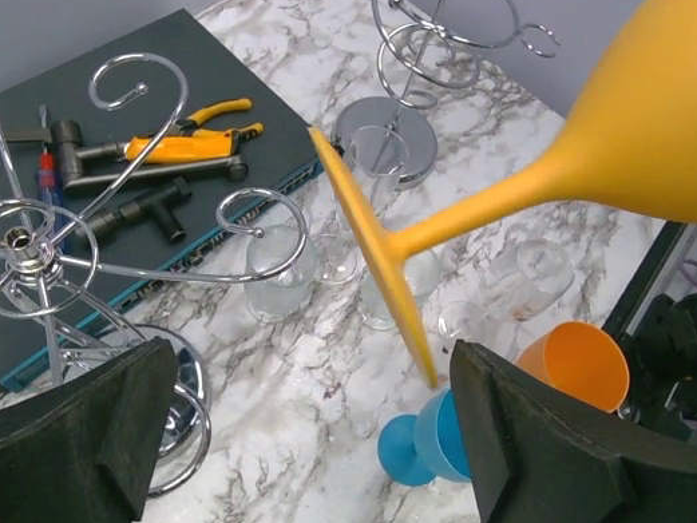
Say the depth of pixel column 253, row 416.
A: 53.7 cm
B: 88.7 cm
A
How far does pixel column 649, row 28 lie from the point of view of this shot?
A: 5.9 cm
B: 12.6 cm
C: 26.9 cm
D: 57.2 cm
B
Measure how far pixel column 62, row 174 and pixel column 649, row 28 are from each other.
A: 35.3 cm
B: 55.9 cm
C: 88.4 cm
D: 22.3 cm
B
Please compare pixel column 397, row 78 and pixel column 107, row 111 and say which is nearer to the camera.
A: pixel column 397, row 78
B: pixel column 107, row 111
B
In this picture, how far from the camera is pixel column 62, row 174?
A: 54.3 cm
B: 9.6 cm
C: 17.1 cm
D: 30.5 cm
A
